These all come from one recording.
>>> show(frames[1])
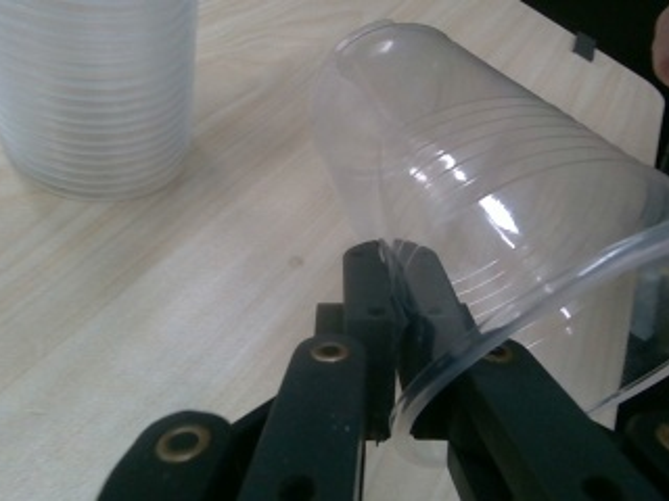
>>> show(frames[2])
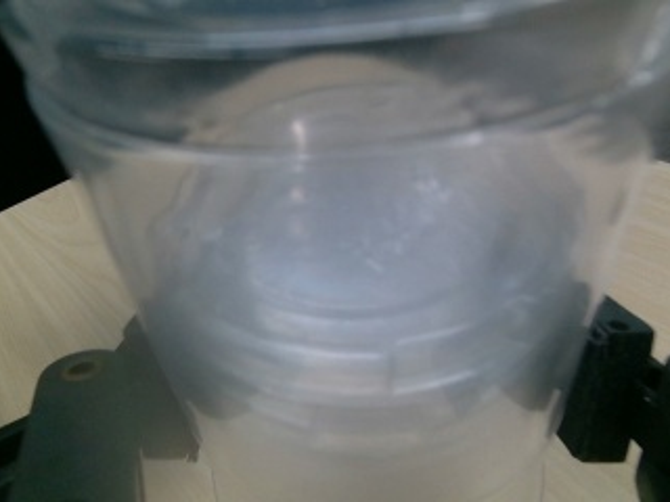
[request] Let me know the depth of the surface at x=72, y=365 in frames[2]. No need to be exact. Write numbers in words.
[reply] seven centimetres
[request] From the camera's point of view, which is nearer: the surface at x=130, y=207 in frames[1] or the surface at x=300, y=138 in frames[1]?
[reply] the surface at x=130, y=207 in frames[1]
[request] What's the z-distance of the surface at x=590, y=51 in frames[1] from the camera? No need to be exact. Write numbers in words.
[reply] forty-two centimetres
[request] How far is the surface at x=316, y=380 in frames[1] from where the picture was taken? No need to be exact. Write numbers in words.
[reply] seven centimetres
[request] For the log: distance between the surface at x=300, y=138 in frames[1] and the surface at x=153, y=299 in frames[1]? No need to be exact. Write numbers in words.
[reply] eleven centimetres
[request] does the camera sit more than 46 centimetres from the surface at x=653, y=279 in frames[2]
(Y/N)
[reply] N
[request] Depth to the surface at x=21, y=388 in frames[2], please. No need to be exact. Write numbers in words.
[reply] twenty-five centimetres
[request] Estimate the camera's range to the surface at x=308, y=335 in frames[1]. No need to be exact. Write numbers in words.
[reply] seventeen centimetres
